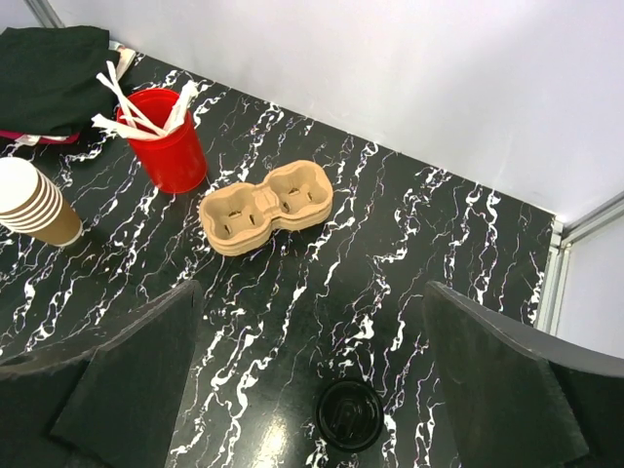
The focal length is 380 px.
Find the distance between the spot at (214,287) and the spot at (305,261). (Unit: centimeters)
15.8 centimetres
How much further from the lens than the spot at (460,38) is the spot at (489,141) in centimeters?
13.1 centimetres
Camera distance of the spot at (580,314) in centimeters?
62.4 centimetres
